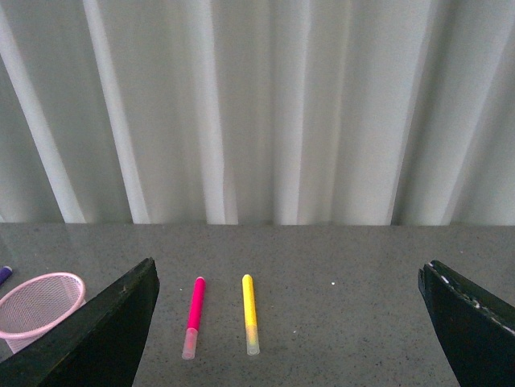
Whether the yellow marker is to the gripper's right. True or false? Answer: False.
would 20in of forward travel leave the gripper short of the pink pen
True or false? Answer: False.
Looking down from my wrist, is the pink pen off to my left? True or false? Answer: True.
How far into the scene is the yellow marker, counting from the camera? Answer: Depth: 18.1in.
